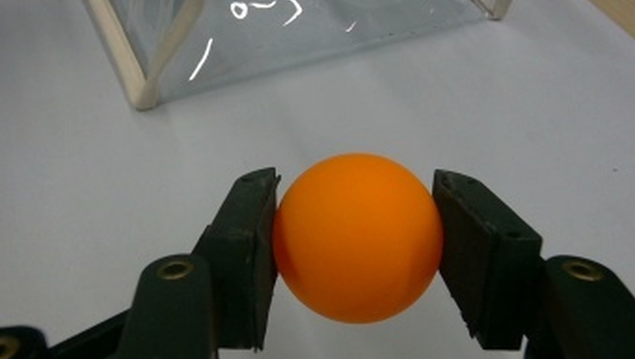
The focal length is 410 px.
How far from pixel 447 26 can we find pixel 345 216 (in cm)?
23.3

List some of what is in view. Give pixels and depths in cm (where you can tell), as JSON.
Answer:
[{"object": "orange ball", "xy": [358, 237], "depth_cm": 7.9}, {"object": "clear plastic bag", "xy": [300, 19]}]

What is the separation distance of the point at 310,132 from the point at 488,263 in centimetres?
14.8

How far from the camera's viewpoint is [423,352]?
0.161 meters

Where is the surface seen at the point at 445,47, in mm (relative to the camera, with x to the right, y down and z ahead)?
(82, -85, 258)

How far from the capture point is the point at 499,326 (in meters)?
0.073

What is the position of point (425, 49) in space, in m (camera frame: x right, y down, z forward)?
(0.068, -0.082, 0.255)

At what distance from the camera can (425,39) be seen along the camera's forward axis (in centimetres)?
25.9

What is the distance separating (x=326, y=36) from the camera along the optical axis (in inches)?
9.81

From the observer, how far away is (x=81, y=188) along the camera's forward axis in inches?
7.03

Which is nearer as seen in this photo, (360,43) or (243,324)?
(243,324)

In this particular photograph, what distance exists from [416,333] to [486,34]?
20.6cm

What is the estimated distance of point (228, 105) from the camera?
0.212 metres

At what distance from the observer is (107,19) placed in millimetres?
225

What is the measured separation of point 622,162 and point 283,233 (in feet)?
0.749

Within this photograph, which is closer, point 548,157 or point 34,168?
point 34,168

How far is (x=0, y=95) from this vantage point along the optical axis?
0.198m

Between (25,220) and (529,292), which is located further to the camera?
(25,220)
